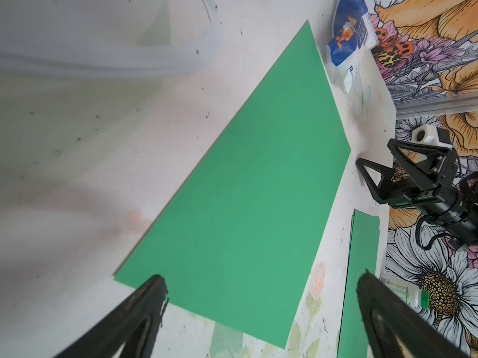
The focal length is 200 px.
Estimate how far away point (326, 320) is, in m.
0.308
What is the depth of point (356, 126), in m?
0.380
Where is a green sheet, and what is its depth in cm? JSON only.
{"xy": [231, 241], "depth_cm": 16.6}
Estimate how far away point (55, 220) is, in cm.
9.1
